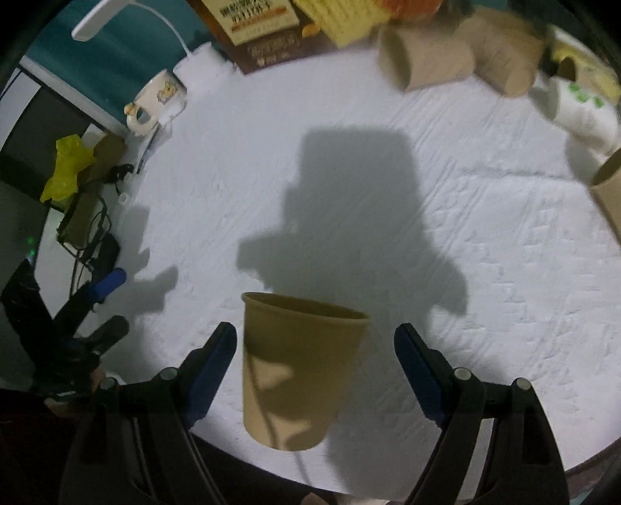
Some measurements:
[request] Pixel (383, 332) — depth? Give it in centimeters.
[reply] 15.0 centimeters from the camera.
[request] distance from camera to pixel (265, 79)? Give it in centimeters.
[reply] Pixel (265, 79) sits about 27.7 centimeters away.
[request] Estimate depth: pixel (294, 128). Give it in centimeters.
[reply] 22.4 centimeters or so.
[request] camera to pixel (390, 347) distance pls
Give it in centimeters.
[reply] The depth is 14.5 centimeters.
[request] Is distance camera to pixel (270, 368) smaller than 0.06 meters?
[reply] Nope.
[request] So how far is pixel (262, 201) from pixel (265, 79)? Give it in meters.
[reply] Looks like 0.230 meters.
